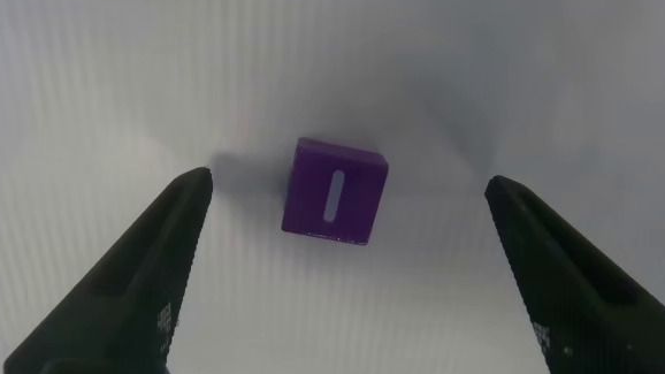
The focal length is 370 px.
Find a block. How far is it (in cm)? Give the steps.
Position in the image: (338, 173)
Opposite edges: (325, 237), (344, 146)
Size in pixels = √((344 − 325)² + (237 − 146)²) = 93 px
Physical size ≈ 3.0 cm
Distance = focal length × physical size ÷ size in pixels = 370 × 3.0 ÷ 93 = 11.9 cm
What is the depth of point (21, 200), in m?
0.13
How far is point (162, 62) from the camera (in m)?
0.12
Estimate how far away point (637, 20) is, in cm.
11.1
